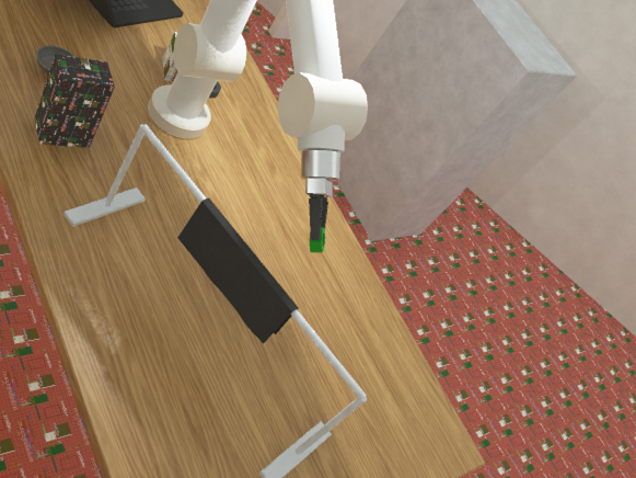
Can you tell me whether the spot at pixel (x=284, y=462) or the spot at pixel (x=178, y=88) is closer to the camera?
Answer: spot at pixel (x=284, y=462)
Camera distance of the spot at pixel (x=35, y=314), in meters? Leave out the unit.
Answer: 2.12
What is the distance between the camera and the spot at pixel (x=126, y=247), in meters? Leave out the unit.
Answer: 1.27
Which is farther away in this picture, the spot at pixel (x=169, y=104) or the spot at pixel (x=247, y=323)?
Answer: spot at pixel (x=169, y=104)
